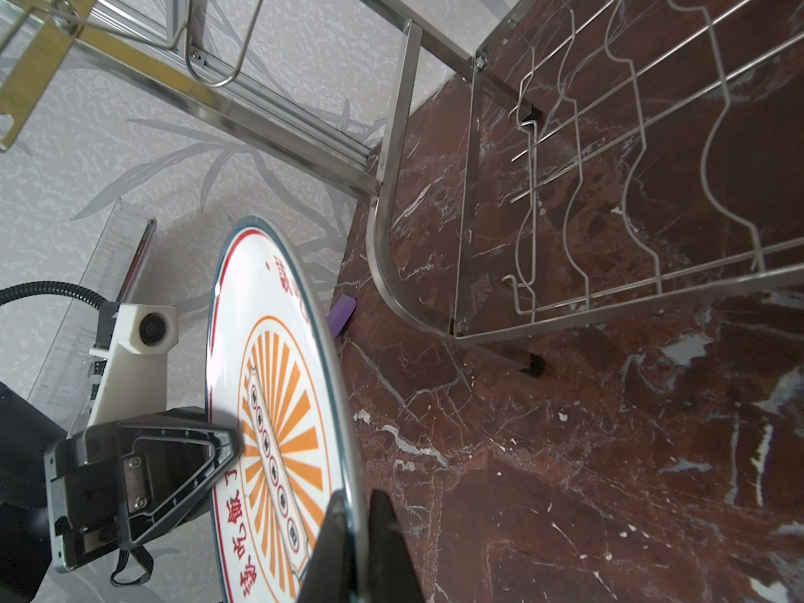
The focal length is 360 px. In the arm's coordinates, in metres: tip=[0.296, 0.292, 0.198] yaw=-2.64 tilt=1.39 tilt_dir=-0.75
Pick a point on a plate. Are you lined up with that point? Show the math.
Plate: at (278, 377)
Going straight down, the gripper lands at: (708, 565)
Error right in the picture ≈ -0.039 m
Error up in the picture ≈ 0.054 m
Picture right, in the arm's axes = (cos(yaw), sin(yaw)) = (cos(-2.64), sin(-2.64)) = (-0.877, -0.481)
Picture up, in the arm's axes = (-sin(yaw), cos(yaw)) = (0.481, -0.877)
Move = error right · picture right + error up · picture up = -0.039 · (-0.877, -0.481) + 0.054 · (0.481, -0.877) = (0.060, -0.029) m
New position = tip + move = (0.296, 0.292) + (0.060, -0.029) = (0.356, 0.263) m
Distance to move = √(0.060² + (-0.029)²) = 0.067 m
Lined up (within 0.02 m)? 0.067 ≥ 0.02, so no
